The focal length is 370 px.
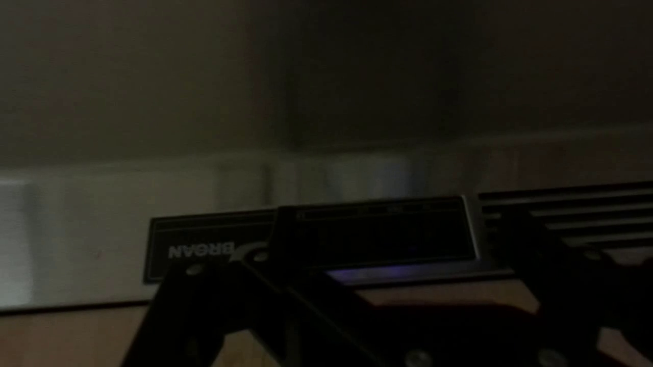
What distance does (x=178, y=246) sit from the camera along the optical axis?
0.556 feet

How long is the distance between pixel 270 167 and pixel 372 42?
75 millimetres

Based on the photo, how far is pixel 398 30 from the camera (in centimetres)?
14.1

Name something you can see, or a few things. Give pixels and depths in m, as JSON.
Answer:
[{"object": "slotted vent", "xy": [587, 217], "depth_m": 0.166}]

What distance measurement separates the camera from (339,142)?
0.18 m

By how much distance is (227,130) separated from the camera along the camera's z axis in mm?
170

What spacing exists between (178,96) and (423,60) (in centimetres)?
10.1

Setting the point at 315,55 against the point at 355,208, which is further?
the point at 355,208

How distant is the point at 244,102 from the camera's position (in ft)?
0.52

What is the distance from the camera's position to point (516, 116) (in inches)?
6.81

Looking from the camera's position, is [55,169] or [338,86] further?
[55,169]

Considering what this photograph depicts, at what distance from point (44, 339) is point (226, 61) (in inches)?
5.47

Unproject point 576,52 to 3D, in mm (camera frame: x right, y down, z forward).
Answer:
(100, -53, 152)

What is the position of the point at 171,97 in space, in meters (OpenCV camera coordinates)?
(-0.066, -0.036, 0.156)

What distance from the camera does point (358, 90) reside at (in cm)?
15.8

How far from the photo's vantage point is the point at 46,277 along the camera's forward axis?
0.546ft

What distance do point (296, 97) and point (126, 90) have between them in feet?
0.23

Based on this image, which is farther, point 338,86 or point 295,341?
point 338,86
